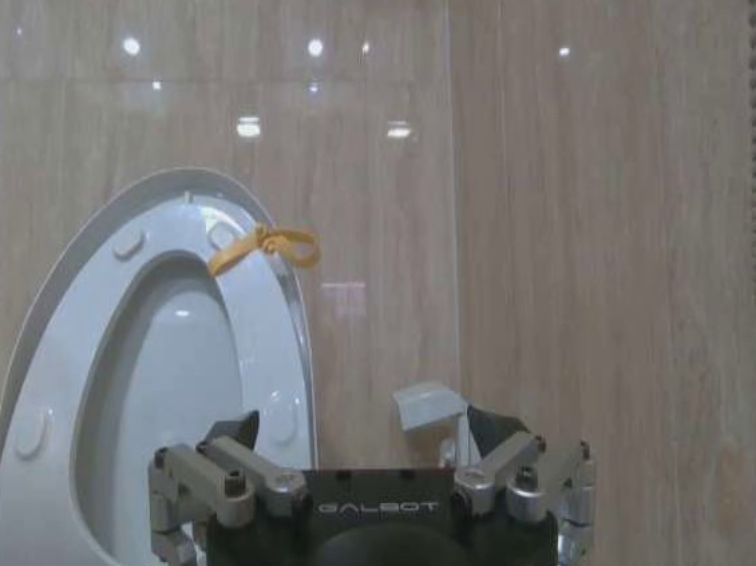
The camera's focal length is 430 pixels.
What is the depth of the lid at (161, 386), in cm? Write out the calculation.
Real span ≈ 40.7 cm
Edge pixels: (4, 386), (312, 386)
Span in pixels = 312 − 4 = 308 px
Depth = focal length × real span / span in pixels = 430 × 40.7 / 308 = 56.8 cm
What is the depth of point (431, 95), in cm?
96.8
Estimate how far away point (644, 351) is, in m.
0.395
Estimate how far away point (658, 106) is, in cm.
37.6
